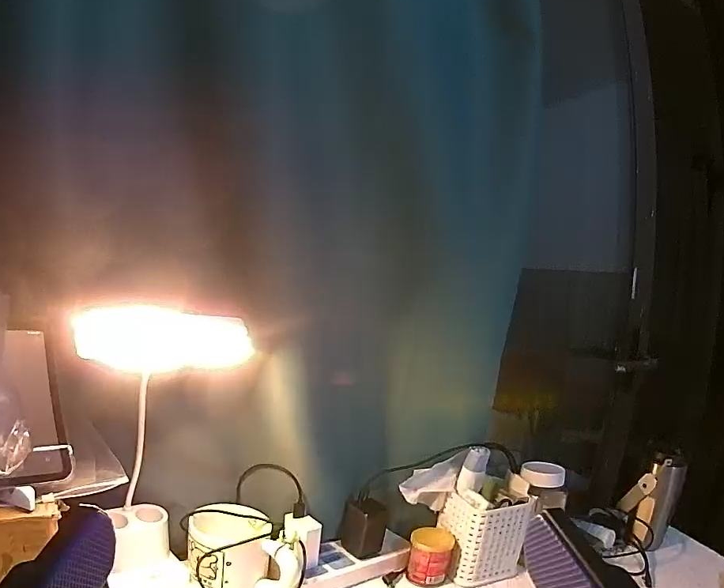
[request] How far does the camera sit from the red tin located at (432, 556)? [centimetres] Use a full sentence.
[reply] The red tin located at (432, 556) lies at roughly 52.4 cm from the camera.
[request] please estimate depth for the glowing desk lamp located at (162, 339)
[centimetres] Use a full sentence.
[reply] The camera sees the glowing desk lamp located at (162, 339) at a depth of 39.5 cm.
[request] Guess how far the white mug located at (233, 553) is from the lens. [centimetres] Use a full sentence.
[reply] Looking through the camera, the white mug located at (233, 553) is about 44.6 cm away.
[request] The power strip located at (348, 561) is how far from the glowing desk lamp located at (162, 339)? [centimetres] Use a full sentence.
[reply] Measured in 3D, the distance from the glowing desk lamp located at (162, 339) to the power strip located at (348, 561) is 35.2 cm.
[request] Is the tablet located at (32, 375) in front of the white perforated basket located at (485, 546), as seen from the camera?
[reply] Yes.
[request] Seen from the camera, which is farther off, the spot at pixel (488, 571) or the spot at pixel (584, 201)? Use a full sentence.
[reply] Comparing the spot at pixel (584, 201) and the spot at pixel (488, 571), the more distant object is the spot at pixel (584, 201).
[request] What is the distance between the camera and the power strip located at (348, 561)? [centimetres] Use a full sentence.
[reply] By my estimate, the power strip located at (348, 561) is 52.4 cm from the camera.
[request] Okay, how far behind the spot at pixel (329, 97) does the spot at pixel (624, 500) sit? [centimetres] Use a full sentence.
[reply] Behind the spot at pixel (329, 97), at a greater camera distance, sits the spot at pixel (624, 500), by 19.7 cm.
